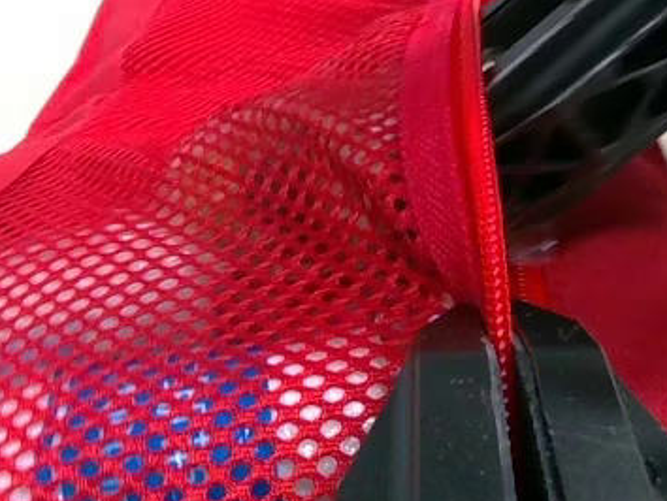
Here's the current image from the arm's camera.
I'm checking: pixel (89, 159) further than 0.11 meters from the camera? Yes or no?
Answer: Yes.
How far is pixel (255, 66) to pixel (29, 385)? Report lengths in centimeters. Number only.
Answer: 12.9
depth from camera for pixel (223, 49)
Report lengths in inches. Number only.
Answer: 9.0
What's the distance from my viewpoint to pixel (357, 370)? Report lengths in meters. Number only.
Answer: 0.101
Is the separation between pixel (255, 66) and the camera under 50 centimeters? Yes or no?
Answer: Yes.
